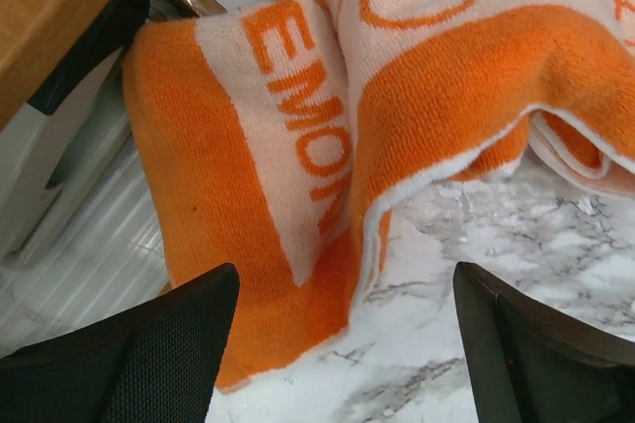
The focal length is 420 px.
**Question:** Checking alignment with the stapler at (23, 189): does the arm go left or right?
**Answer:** Left for the stapler at (23, 189).

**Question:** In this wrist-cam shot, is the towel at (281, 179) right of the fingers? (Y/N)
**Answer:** N

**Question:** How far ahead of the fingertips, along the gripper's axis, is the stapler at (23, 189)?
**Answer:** 46 mm ahead.

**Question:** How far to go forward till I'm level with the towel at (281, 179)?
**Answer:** 56 mm ahead.

